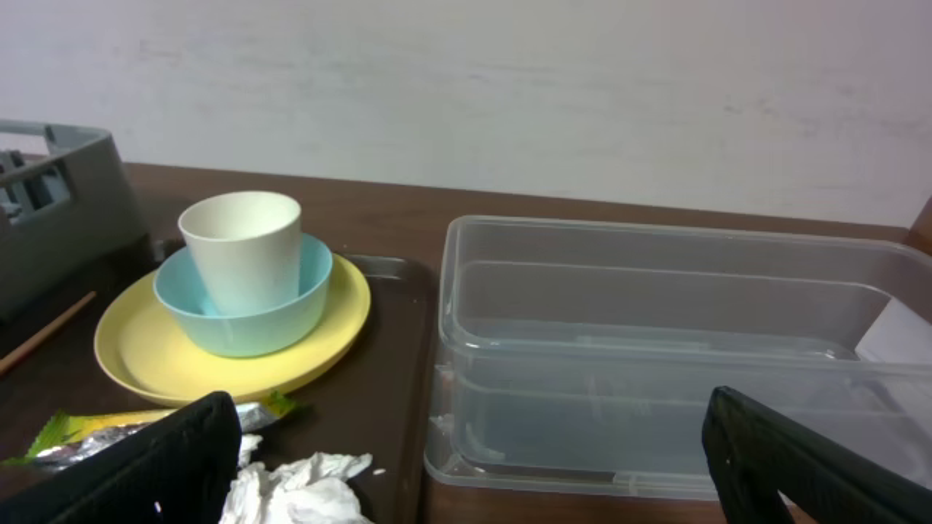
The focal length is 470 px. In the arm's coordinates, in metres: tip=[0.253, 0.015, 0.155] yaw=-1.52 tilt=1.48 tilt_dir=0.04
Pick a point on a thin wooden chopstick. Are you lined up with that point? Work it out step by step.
Thin wooden chopstick: at (47, 332)
Spot straight below the gripper: below the picture
Offset right in the picture ~ -0.290 m
Offset up in the picture ~ 0.197 m
Picture right, in the arm's axes = (cos(yaw), sin(yaw)) = (cos(-1.52), sin(-1.52)) = (0.051, -0.999)
Picture up, in the arm's axes = (-sin(yaw), cos(yaw)) = (0.999, 0.051)
Move = offset right * picture right + offset up * picture up = -0.290 * (0.051, -0.999) + 0.197 * (0.999, 0.051) = (0.182, 0.300) m
Goal = tip + move = (0.253, 0.015) + (0.182, 0.300) = (0.435, 0.315) m
Distance to move = sqrt(0.182**2 + 0.300**2) = 0.351 m
Lined up (within 0.02 m)? 0.351 >= 0.02, so no
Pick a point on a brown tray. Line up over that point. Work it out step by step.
Brown tray: at (364, 414)
Spot straight below the gripper: below the picture
Offset right in the picture ~ -0.055 m
Offset up in the picture ~ 0.141 m
Picture right, in the arm's axes = (cos(yaw), sin(yaw)) = (cos(-1.52), sin(-1.52)) = (0.051, -0.999)
Picture up, in the arm's axes = (-sin(yaw), cos(yaw)) = (0.999, 0.051)
Move = offset right * picture right + offset up * picture up = -0.055 * (0.051, -0.999) + 0.141 * (0.999, 0.051) = (0.138, 0.062) m
Goal = tip + move = (0.253, 0.015) + (0.138, 0.062) = (0.391, 0.077) m
Distance to move = sqrt(0.138**2 + 0.062**2) = 0.151 m
Already lined up (within 0.02 m)? 0.151 >= 0.02, so no
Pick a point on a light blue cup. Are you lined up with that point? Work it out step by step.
Light blue cup: at (251, 335)
Spot straight below the gripper: below the picture
Offset right in the picture ~ -0.133 m
Offset up in the picture ~ 0.177 m
Picture right, in the arm's axes = (cos(yaw), sin(yaw)) = (cos(-1.52), sin(-1.52)) = (0.051, -0.999)
Picture up, in the arm's axes = (-sin(yaw), cos(yaw)) = (0.999, 0.051)
Move = offset right * picture right + offset up * picture up = -0.133 * (0.051, -0.999) + 0.177 * (0.999, 0.051) = (0.170, 0.142) m
Goal = tip + move = (0.253, 0.015) + (0.170, 0.142) = (0.423, 0.157) m
Distance to move = sqrt(0.170**2 + 0.142**2) = 0.222 m
Lined up (within 0.02 m)? 0.222 >= 0.02, so no
